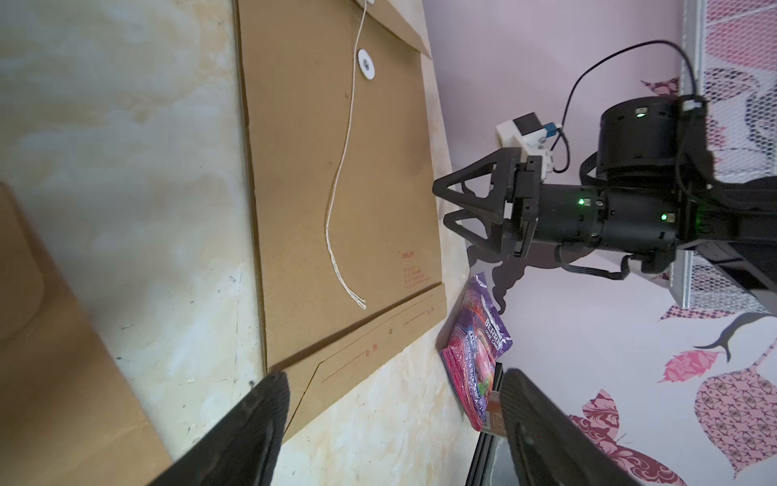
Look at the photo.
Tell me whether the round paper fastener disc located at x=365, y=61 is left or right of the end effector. Left.
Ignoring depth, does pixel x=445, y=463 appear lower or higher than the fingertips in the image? Pixel x=445, y=463 is lower in the image.
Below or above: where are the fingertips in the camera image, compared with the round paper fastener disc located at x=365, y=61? The fingertips appear below the round paper fastener disc located at x=365, y=61 in the camera image.
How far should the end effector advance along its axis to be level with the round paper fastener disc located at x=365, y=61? Around 8.5 in to go.
